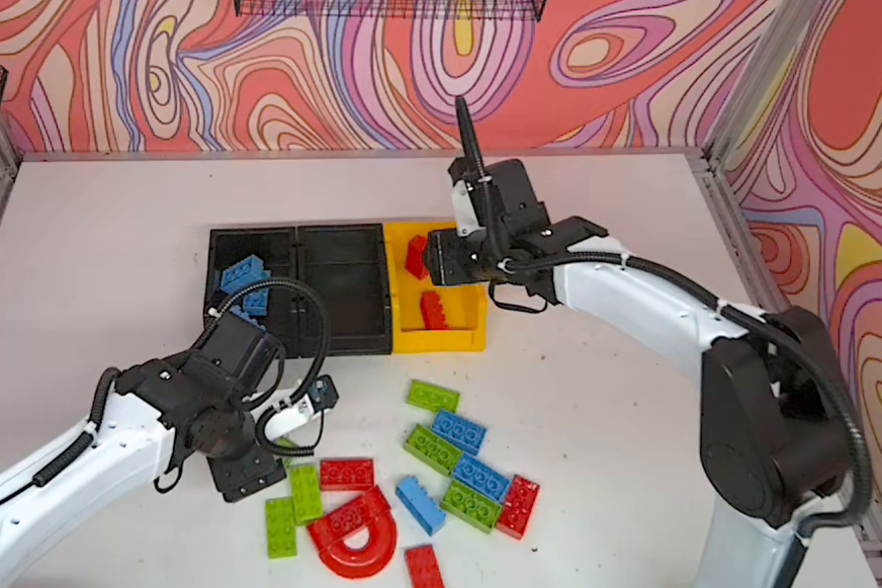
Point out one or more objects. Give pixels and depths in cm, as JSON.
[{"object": "red lego brick", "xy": [432, 310], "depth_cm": 101.6}, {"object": "green lego brick", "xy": [444, 401], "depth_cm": 94.8}, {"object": "blue lego brick", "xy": [470, 435], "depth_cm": 90.8}, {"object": "red lego brick right inner", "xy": [520, 495], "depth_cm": 86.2}, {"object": "blue lego brick beside arch", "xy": [420, 503], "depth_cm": 84.6}, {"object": "green lego brick beside arch", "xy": [306, 479], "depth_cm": 86.8}]
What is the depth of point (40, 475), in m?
0.482
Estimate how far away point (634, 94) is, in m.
1.210
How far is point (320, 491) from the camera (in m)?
0.864
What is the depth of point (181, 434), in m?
0.582
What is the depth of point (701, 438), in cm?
54.6
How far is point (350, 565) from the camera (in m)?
0.808
